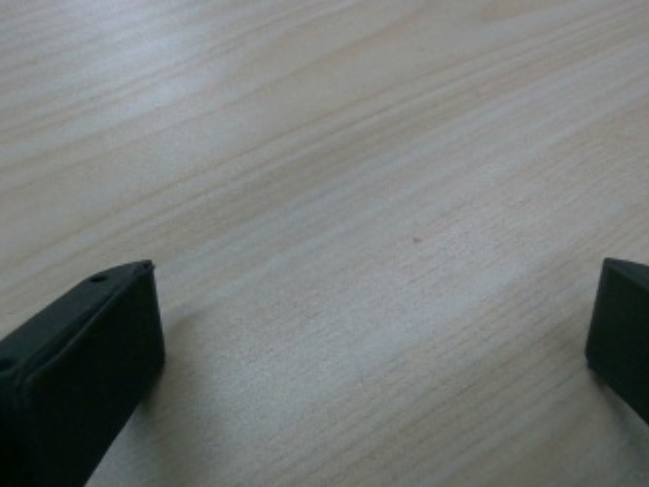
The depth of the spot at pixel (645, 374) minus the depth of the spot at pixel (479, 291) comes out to -4 cm.
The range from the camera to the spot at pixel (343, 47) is 15 cm.
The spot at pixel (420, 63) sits 15 cm from the camera.
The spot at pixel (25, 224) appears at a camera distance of 12 cm.
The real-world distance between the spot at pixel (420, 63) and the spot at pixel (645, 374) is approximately 12 cm.
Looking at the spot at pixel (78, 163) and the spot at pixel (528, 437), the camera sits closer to the spot at pixel (528, 437).
